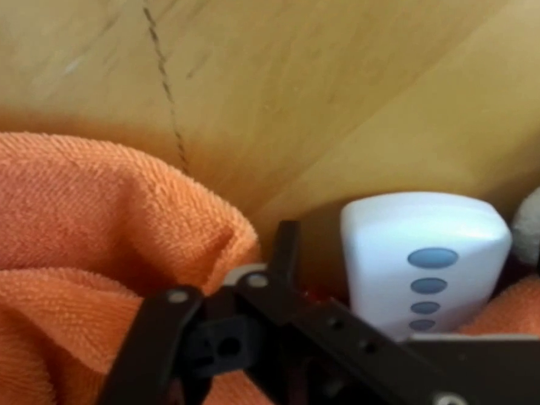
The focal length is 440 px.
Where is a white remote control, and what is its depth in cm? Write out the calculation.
Position in the image: (425, 256)
Opposite edges: (346, 273), (509, 251)
Size in the image = sqrt((509 - 346)^2 + (273 - 251)^2) = 164 px
Real size: about 5.8 cm
Depth = focal length * real size / size in the image = 440 * 5.8 / 164 = 15.6 cm
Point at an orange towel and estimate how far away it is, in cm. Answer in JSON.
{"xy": [88, 217], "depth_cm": 15.8}
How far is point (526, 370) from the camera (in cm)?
8.7
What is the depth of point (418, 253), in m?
0.153
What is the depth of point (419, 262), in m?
0.156
